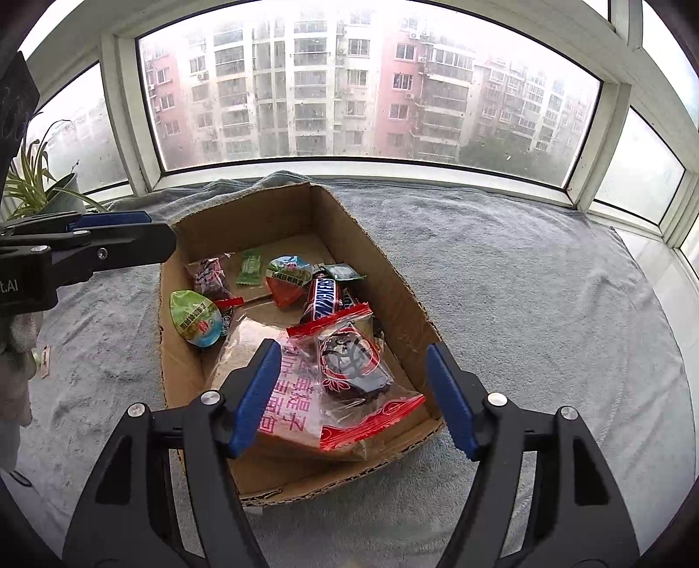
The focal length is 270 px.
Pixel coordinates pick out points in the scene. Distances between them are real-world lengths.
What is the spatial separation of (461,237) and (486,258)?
1.69 inches

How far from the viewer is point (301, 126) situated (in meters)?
0.37

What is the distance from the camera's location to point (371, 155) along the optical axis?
0.41 metres

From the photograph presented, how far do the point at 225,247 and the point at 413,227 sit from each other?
0.23 m

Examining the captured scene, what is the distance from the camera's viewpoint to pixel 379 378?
0.397 ft

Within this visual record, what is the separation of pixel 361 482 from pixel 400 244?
0.24 metres

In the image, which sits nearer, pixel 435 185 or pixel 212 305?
pixel 212 305

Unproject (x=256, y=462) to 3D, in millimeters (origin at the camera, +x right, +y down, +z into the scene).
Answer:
(-65, 128, 145)

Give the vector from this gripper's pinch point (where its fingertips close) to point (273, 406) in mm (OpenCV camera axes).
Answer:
(-45, 37, 7)

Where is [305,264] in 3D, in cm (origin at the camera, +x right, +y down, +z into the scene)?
(-4.1, -1.1, 24.3)

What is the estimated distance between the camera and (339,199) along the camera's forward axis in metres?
0.37

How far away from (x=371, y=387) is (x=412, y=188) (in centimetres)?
34.7

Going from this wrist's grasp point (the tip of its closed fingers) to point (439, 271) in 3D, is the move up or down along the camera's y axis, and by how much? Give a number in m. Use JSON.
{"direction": "up", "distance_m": 0.042}

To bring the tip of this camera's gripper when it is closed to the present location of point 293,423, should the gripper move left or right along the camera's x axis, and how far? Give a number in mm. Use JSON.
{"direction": "left", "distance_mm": 33}

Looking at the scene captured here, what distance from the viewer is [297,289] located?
0.23 metres

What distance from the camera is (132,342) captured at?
198mm

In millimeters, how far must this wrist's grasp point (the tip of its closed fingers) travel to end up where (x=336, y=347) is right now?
12

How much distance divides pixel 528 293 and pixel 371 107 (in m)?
0.34

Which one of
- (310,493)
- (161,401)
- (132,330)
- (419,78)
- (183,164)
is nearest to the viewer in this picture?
(310,493)

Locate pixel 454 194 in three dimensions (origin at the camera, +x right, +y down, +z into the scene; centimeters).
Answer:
(16.4, -13.0, 39.2)

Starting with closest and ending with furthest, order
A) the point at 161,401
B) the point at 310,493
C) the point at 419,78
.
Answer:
1. the point at 310,493
2. the point at 161,401
3. the point at 419,78

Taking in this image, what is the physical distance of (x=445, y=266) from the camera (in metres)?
0.28

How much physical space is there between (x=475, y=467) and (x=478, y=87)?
48.0 cm

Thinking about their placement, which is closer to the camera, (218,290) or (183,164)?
(218,290)

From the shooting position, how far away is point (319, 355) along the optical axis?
0.14 meters

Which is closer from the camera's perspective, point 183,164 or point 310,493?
point 310,493

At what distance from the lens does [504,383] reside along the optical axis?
0.19 m
